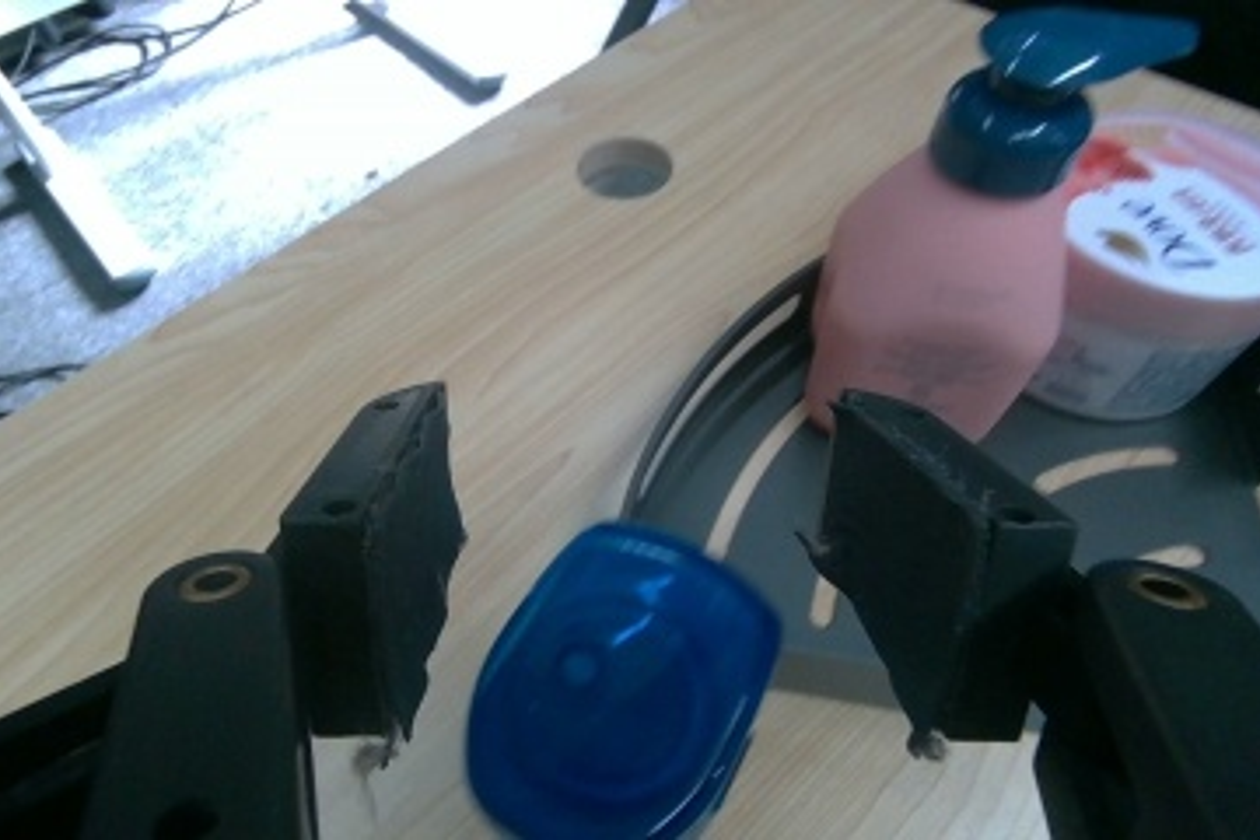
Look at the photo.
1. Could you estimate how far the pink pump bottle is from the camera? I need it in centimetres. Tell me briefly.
22.4 cm from the camera.
